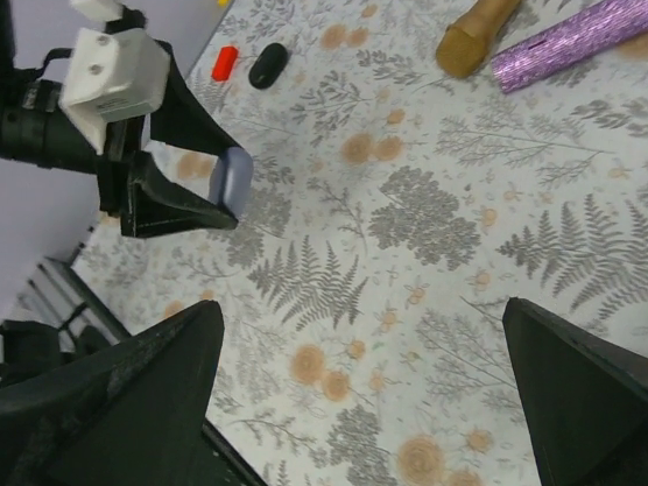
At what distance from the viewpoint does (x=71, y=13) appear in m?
0.75

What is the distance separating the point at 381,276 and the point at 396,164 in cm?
12.1

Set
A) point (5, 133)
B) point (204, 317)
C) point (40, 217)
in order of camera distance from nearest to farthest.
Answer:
point (204, 317)
point (5, 133)
point (40, 217)

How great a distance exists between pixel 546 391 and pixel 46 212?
2.880ft

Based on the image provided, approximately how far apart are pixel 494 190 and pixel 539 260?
0.262ft

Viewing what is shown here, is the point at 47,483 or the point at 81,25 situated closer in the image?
the point at 47,483

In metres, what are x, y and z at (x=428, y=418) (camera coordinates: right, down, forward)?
(0.088, 0.148, 0.416)

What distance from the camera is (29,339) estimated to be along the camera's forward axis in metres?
0.56

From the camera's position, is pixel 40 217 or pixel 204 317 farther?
pixel 40 217

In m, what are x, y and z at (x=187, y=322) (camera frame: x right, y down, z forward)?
(-0.033, 0.019, 0.125)

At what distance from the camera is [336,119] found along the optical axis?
593 millimetres

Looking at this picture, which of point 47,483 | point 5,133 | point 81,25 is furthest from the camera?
point 81,25

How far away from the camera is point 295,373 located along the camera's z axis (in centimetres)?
50.6

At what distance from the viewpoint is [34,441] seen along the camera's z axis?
69 millimetres

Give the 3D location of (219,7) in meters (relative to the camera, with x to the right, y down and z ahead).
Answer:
(-0.178, -0.405, 0.886)

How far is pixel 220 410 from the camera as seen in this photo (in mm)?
540

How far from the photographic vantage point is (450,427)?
1.322 feet

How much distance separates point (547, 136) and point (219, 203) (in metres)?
0.29

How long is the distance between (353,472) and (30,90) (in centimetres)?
37.9

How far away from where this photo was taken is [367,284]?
494 mm

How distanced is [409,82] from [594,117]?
20.3cm

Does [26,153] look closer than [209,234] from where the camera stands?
Yes

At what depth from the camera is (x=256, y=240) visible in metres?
0.60
